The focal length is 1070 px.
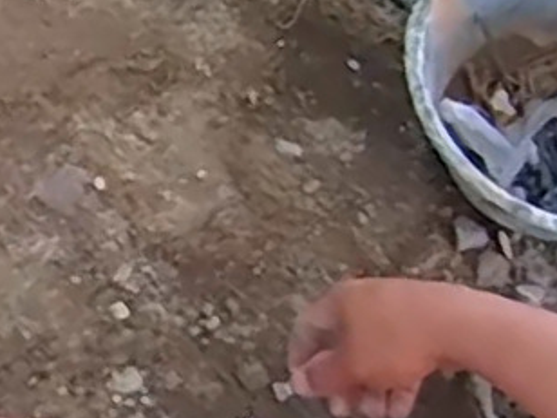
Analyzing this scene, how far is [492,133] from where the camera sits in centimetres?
81.9

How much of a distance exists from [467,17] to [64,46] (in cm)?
32.5

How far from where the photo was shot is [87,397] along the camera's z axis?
792mm

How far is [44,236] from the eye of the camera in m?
0.812

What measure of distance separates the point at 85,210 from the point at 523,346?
1.192 feet

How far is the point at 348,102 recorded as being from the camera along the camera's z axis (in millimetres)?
917

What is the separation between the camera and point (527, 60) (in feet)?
3.023

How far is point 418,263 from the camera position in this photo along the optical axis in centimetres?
88.3

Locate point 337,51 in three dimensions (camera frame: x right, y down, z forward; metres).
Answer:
(0.051, -0.136, 0.916)

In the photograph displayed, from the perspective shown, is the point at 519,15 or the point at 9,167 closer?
the point at 9,167

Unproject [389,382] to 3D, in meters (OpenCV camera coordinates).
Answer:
(0.068, 0.105, 0.656)

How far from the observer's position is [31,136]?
0.823 metres

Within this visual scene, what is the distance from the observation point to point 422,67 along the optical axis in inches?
30.98

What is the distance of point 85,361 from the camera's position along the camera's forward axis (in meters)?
0.796

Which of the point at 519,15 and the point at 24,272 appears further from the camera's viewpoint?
the point at 519,15

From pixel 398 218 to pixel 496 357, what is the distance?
0.289 meters

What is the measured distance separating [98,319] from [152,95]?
0.611ft

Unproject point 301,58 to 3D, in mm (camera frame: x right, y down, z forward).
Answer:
(19, -129, 911)

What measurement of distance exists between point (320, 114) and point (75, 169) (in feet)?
0.716

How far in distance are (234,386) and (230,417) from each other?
2.3cm
